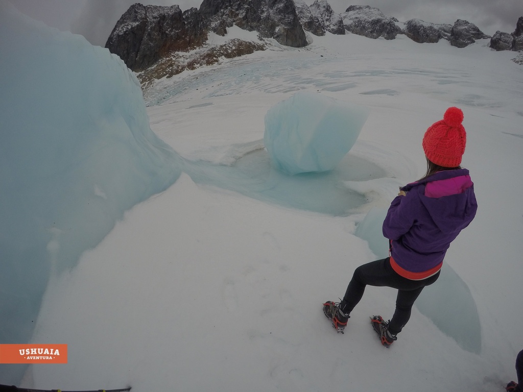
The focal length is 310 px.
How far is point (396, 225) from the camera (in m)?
1.679
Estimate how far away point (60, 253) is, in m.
2.103
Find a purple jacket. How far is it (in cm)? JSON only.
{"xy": [429, 221], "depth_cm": 156.8}
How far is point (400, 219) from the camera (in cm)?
164.9
